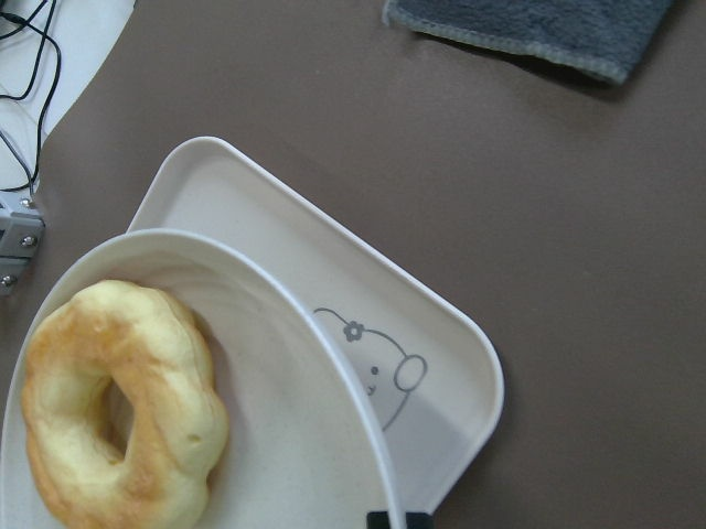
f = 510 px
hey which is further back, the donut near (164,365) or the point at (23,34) The point at (23,34)
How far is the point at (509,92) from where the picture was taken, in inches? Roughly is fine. Around 9 inches
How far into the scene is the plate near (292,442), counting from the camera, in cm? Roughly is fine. Around 20 centimeters
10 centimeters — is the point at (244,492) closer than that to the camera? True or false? False
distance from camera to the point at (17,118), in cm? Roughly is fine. Around 54 centimeters
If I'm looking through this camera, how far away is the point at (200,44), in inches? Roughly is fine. Around 12 inches
